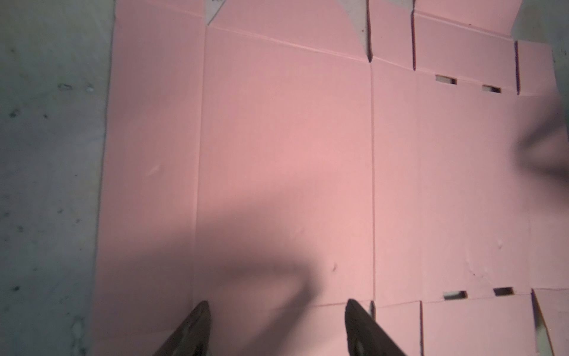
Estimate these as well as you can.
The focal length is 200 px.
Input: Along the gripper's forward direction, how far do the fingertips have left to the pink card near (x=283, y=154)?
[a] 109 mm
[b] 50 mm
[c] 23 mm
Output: [b] 50 mm
